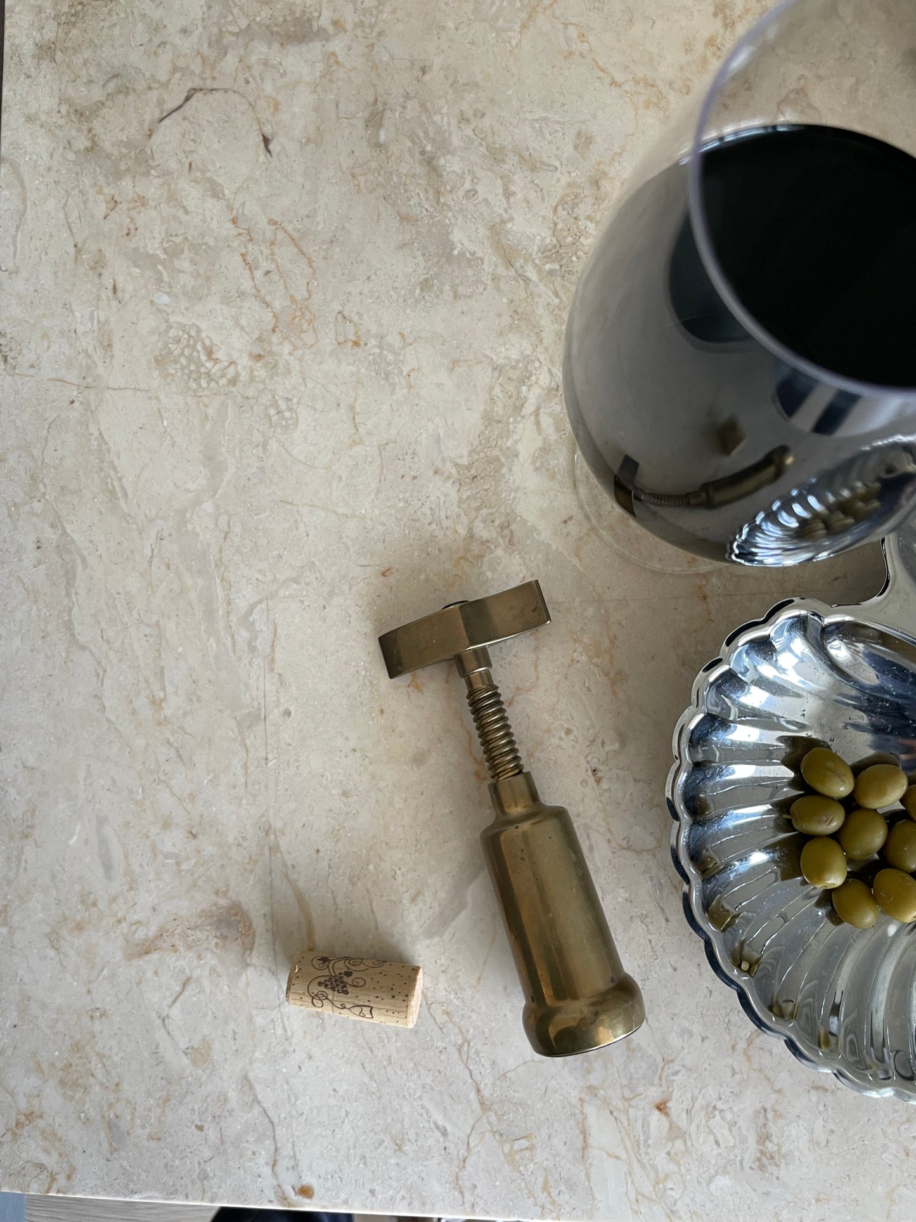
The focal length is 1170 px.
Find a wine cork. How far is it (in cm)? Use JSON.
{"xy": [355, 987], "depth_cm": 39.8}
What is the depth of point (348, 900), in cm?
41.9
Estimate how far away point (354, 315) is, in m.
0.433
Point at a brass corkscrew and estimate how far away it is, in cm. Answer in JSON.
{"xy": [529, 842], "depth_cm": 38.6}
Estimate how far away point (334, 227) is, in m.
0.433
